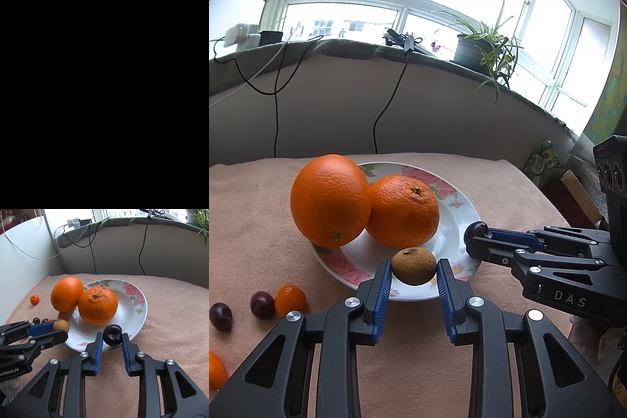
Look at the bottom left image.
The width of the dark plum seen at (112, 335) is 23mm.
